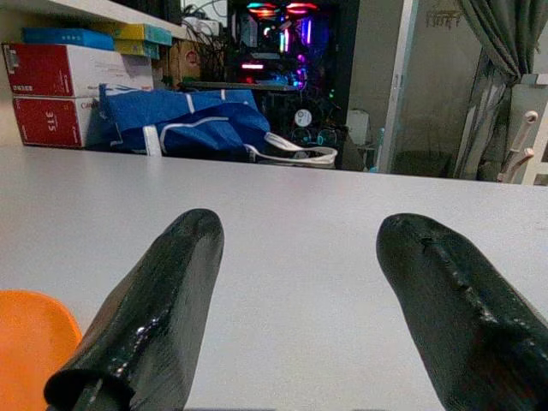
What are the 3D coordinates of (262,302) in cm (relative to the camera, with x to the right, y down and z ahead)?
(-0.9, 7.5, 25.7)

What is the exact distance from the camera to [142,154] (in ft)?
2.379

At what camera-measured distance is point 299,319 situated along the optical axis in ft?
0.786

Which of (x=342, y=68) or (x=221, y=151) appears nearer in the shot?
(x=221, y=151)

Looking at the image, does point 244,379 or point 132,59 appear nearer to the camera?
point 244,379

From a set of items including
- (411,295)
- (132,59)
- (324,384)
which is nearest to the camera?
(411,295)

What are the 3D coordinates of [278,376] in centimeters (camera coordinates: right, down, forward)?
(0.3, 9.9, 19.4)

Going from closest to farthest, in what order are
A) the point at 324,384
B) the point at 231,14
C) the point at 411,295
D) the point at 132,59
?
the point at 411,295 < the point at 324,384 < the point at 132,59 < the point at 231,14

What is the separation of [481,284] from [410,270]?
2.1 cm

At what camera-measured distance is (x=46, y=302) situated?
0.216 metres

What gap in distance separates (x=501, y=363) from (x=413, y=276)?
2.8 cm

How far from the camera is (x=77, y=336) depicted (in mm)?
194

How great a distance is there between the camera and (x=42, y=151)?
26.79 inches

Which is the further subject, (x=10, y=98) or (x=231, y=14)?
(x=231, y=14)

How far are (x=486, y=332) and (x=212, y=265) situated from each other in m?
0.063

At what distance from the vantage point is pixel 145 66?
964 mm

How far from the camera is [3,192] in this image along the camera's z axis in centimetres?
46.1

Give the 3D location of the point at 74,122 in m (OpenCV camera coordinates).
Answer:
(-0.429, -0.172, 0.740)

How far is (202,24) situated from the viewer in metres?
1.145

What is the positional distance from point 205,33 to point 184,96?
0.590 m

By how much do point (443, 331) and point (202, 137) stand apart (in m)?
0.671

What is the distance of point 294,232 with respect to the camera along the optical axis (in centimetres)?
37.5

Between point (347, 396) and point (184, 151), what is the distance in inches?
23.71
